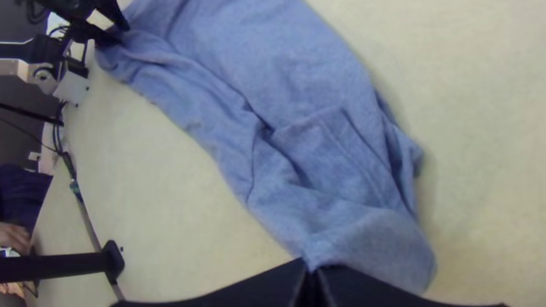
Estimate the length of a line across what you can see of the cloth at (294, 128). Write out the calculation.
Actual size ≈ 16.6 cm
Edges: (233, 191), (359, 63)
Size in the image = √((359 − 233)² + (191 − 63)²) = 180 px
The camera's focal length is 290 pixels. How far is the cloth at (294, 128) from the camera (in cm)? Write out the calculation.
Distance from the camera = focal length × actual size ÷ size in the image = 290 × 16.6 ÷ 180 = 26.7 cm
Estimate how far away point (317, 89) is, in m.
0.250
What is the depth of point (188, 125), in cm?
28.4
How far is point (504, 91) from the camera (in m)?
0.226
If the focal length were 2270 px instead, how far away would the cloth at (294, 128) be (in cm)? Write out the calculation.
Distance from the camera = focal length × actual size ÷ size in the image = 2270 × 16.6 ÷ 180 = 209.3 cm
